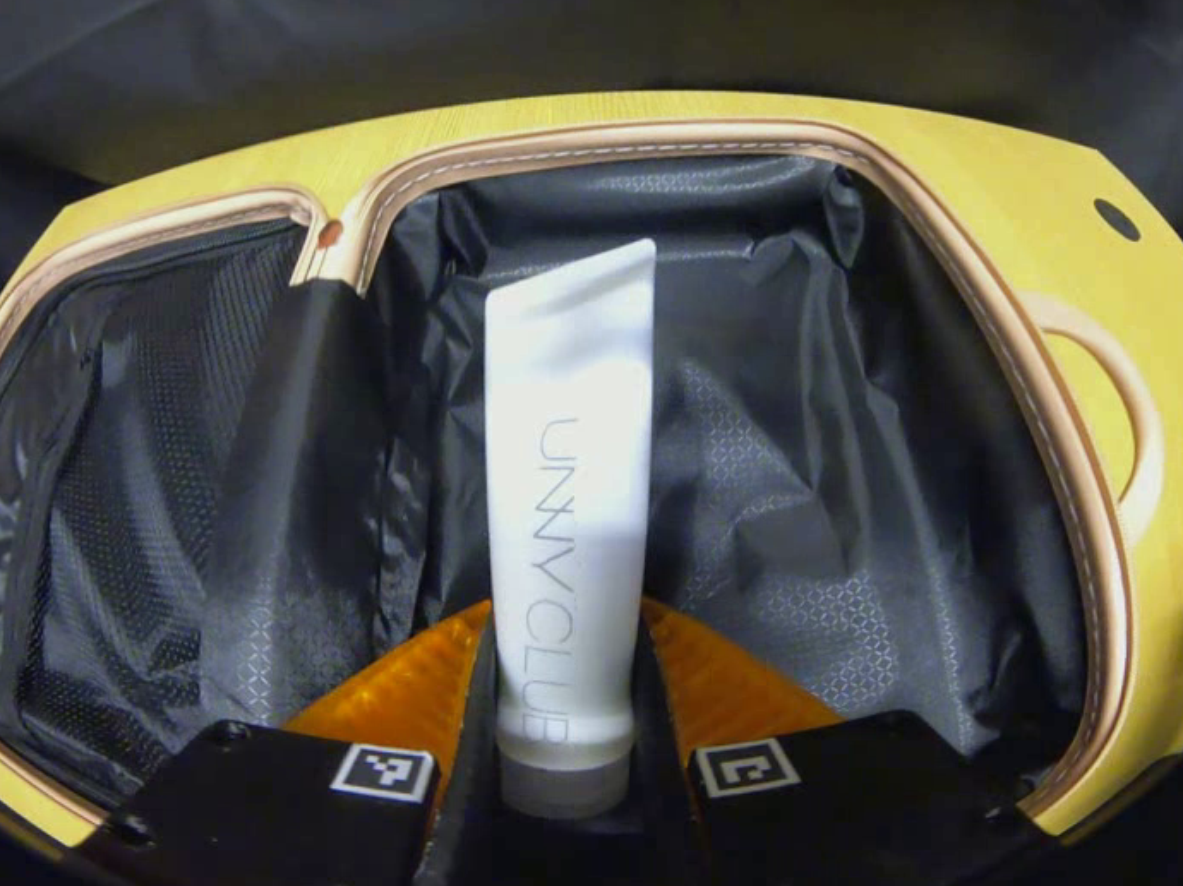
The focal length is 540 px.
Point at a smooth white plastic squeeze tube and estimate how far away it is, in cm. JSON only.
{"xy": [570, 490], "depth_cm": 9.9}
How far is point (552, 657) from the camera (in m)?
0.10
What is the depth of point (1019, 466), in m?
0.12
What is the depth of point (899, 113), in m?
0.33
